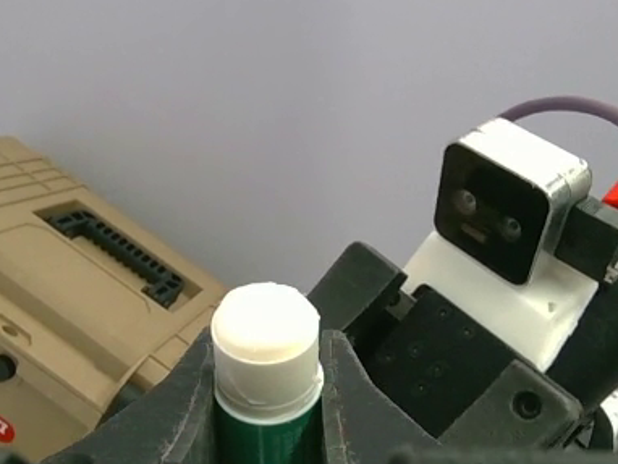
**I need to know if the green glue stick at [264, 353] is closer than 2 inches to the camera. Write 1 for yes and 0 for no.**
0

**Please report the distance between the lens and point [84, 92]. Answer in inches.**
29.5 inches.

**how much further is point [249, 136] than point [31, 453] from the cam
Answer in inches.**
6.9 inches.

**Tell me the distance from the camera to point [515, 442]. Answer in inches.**
7.1 inches.

**If I'm looking through this camera, how far away is point [435, 159]? Answer in inches.**
28.2 inches.

**Along the viewing direction, how far away is point [309, 109]? Answer in inches.**
28.3 inches.

